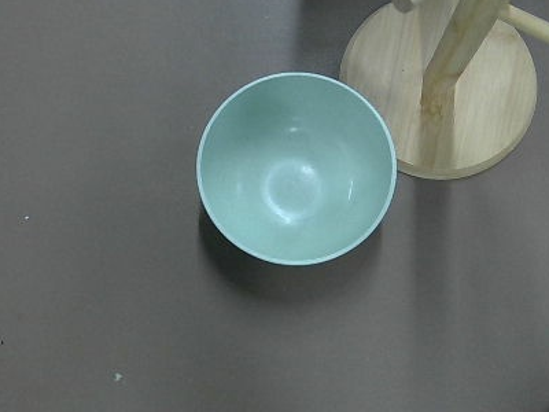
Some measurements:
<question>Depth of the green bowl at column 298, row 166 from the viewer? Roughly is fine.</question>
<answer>Around 47 cm.</answer>
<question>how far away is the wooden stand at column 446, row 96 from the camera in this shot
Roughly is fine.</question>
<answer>Around 47 cm.</answer>
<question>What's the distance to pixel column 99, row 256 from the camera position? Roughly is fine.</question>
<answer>Around 47 cm.</answer>
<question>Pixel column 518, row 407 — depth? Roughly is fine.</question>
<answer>Around 44 cm.</answer>
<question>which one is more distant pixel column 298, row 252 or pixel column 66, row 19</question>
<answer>Pixel column 66, row 19.</answer>
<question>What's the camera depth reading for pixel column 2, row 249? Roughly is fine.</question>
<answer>Around 48 cm.</answer>
